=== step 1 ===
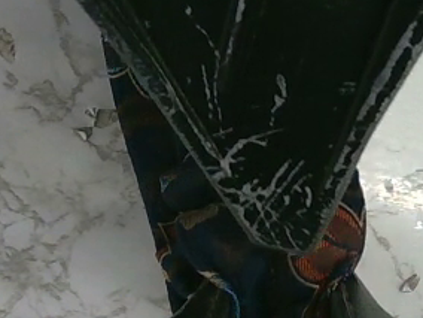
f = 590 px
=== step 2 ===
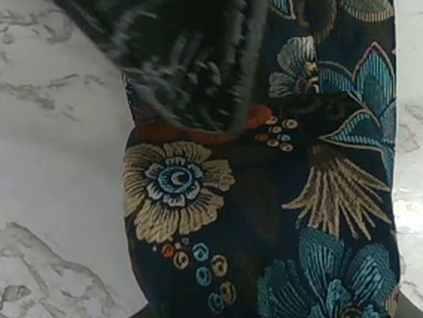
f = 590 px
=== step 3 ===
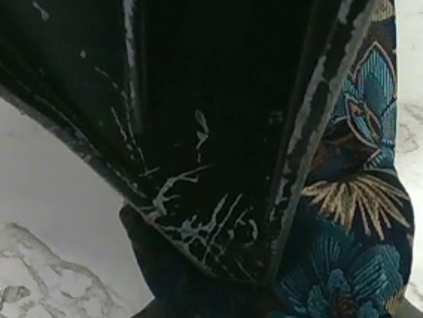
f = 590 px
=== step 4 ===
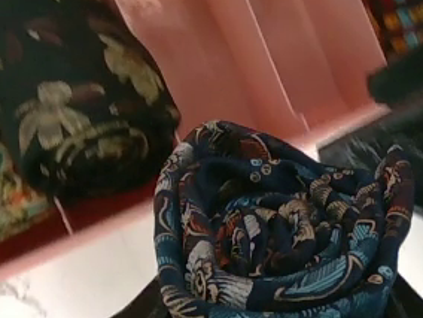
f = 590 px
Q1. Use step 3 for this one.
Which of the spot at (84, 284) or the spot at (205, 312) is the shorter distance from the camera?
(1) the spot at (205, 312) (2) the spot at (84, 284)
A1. (1)

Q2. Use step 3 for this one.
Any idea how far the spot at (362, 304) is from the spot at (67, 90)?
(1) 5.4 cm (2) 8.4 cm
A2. (1)

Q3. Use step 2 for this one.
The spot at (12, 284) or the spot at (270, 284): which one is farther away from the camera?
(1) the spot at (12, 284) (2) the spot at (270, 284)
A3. (1)

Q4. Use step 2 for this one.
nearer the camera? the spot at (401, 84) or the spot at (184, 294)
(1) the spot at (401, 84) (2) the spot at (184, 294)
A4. (2)

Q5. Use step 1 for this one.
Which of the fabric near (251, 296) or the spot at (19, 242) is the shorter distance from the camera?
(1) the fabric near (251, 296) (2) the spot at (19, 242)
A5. (1)

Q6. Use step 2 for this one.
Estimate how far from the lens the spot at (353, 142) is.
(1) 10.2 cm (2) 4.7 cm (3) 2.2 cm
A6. (1)

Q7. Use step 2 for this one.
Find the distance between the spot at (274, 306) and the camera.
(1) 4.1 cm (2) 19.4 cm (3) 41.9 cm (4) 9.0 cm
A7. (4)

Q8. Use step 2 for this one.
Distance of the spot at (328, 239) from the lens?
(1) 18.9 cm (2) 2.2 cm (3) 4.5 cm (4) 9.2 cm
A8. (4)

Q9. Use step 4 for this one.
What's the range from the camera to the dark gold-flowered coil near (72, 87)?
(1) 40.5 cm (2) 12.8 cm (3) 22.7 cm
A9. (3)

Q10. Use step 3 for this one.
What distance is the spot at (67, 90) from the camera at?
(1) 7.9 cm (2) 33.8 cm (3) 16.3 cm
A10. (1)

